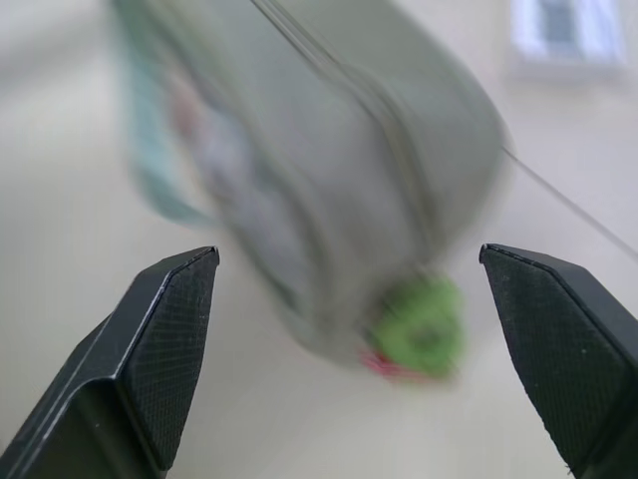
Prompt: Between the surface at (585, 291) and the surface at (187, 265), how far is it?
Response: Approx. 7.6cm

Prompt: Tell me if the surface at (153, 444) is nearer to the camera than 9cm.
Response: Yes

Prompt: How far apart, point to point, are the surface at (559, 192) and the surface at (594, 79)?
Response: Approx. 11.6cm

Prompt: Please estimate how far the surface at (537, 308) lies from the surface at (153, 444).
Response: Approx. 7.5cm

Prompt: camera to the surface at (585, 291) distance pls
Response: Approx. 6.9cm

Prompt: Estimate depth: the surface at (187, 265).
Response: Approx. 8.3cm

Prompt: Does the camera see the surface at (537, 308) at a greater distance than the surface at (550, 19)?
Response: No

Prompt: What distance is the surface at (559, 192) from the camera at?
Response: Approx. 27.5cm

